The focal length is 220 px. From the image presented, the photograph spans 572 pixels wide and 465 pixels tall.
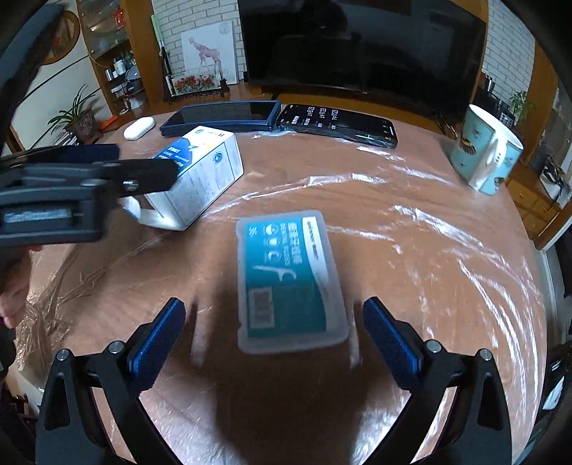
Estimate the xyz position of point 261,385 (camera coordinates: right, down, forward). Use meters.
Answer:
(-0.008, 0.080, 0.103)

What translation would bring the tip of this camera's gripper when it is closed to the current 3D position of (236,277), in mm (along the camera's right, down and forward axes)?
(-26, -13, 10)

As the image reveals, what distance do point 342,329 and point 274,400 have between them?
0.06m

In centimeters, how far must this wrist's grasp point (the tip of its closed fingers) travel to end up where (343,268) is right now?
4.8

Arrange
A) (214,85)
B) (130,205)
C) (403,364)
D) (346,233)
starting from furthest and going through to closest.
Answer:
(214,85) > (346,233) > (130,205) > (403,364)

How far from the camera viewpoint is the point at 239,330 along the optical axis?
0.325 ft

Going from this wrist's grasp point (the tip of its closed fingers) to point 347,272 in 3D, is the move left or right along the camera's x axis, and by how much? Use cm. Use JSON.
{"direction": "right", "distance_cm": 4.5}

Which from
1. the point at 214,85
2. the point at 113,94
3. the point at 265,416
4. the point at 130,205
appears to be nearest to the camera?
the point at 265,416

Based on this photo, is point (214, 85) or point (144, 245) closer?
point (144, 245)

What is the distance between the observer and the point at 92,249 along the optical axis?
0.16 meters

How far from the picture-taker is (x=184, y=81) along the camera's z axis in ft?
3.35

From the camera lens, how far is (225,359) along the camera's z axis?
112 millimetres

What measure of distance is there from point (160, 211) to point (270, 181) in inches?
3.70

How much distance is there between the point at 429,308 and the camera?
0.12m

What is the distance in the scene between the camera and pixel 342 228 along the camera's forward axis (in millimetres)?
154

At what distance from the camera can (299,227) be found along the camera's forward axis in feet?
0.42

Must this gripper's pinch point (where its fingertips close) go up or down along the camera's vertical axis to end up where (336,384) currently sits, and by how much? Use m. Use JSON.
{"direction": "down", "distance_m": 0.043}

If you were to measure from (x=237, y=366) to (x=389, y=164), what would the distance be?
21.8cm

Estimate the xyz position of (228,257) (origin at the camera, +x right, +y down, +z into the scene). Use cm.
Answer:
(-3.2, 1.1, 14.8)

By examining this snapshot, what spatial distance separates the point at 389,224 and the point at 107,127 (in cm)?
197.5

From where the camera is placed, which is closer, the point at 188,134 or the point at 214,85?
the point at 188,134

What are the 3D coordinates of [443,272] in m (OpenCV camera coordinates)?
(0.125, 0.024, 0.127)

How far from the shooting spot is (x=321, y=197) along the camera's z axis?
0.17m

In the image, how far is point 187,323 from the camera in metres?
0.12

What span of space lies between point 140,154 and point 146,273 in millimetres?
192

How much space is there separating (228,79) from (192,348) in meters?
1.59

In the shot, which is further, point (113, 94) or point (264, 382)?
point (113, 94)
